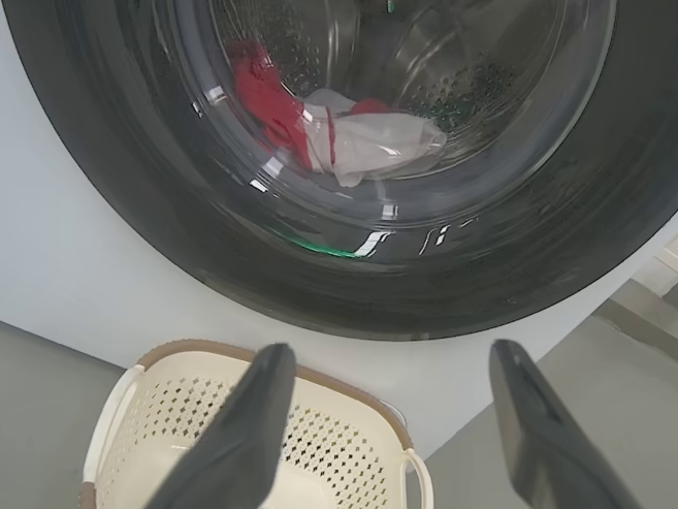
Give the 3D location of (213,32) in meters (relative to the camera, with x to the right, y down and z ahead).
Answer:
(-0.102, -0.180, 0.427)

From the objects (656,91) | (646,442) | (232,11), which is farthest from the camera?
(646,442)

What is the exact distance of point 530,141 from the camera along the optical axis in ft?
1.296

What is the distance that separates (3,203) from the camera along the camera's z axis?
0.483m

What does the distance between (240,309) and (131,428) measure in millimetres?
155

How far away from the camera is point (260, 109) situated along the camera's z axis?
0.465m

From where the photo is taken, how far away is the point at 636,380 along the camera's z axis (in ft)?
3.771

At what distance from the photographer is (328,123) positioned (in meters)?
0.489

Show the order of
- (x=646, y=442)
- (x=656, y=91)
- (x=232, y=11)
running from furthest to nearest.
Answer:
(x=646, y=442), (x=232, y=11), (x=656, y=91)

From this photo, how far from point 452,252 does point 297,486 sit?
0.360 m

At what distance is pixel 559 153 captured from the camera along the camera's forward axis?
0.361 m

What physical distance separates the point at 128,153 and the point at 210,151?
0.058 m

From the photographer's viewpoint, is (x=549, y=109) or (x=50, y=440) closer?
(x=549, y=109)

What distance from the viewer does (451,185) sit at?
0.442 metres

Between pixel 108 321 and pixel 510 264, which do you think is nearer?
pixel 510 264

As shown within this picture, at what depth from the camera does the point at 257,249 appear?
428mm

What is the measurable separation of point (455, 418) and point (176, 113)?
1.429ft

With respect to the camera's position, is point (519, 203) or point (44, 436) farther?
point (44, 436)

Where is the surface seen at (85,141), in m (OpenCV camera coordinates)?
(-0.185, -0.082, 0.389)

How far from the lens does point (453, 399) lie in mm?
561

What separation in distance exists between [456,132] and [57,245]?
394 millimetres

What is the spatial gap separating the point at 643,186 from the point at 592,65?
3.66 inches

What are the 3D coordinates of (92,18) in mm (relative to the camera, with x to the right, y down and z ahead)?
(-160, -154, 346)
